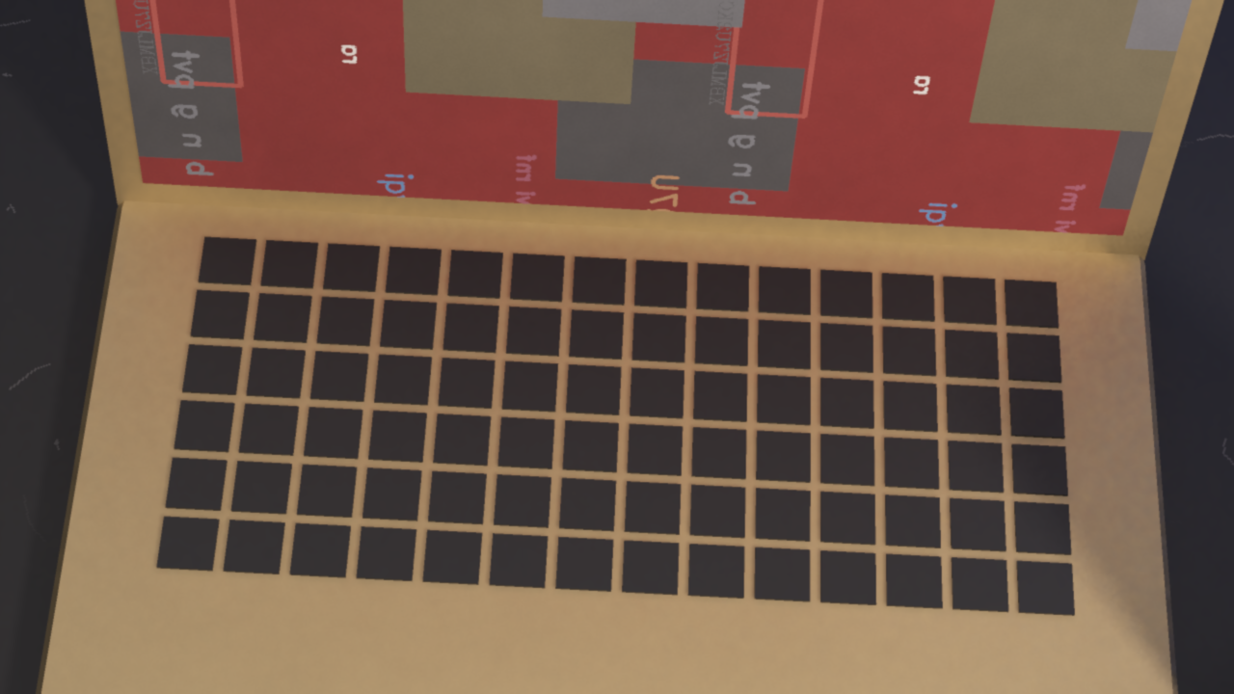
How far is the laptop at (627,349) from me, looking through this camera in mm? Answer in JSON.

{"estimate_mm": 733}

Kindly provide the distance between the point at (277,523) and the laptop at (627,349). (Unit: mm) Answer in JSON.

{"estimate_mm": 118}

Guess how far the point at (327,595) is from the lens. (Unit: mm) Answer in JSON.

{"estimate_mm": 691}

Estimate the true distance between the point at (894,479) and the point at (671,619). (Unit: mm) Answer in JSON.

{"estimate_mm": 80}

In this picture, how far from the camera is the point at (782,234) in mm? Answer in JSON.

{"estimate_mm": 755}

